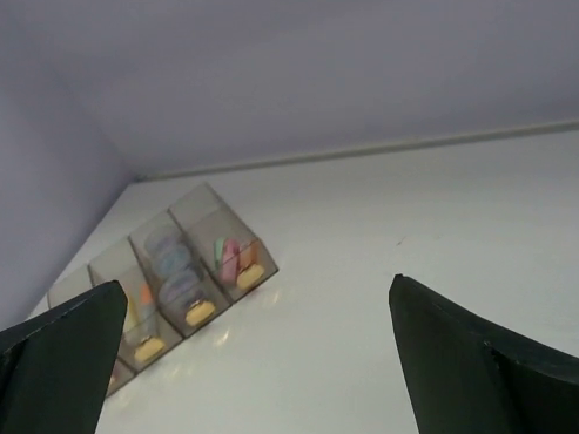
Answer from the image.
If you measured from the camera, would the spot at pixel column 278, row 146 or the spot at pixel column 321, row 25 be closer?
the spot at pixel column 321, row 25
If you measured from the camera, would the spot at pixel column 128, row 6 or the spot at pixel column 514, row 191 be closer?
the spot at pixel column 514, row 191
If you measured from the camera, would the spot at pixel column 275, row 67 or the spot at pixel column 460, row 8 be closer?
the spot at pixel column 460, row 8
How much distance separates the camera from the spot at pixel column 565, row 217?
about 0.519 m
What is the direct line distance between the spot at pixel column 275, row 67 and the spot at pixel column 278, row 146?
about 0.159 m
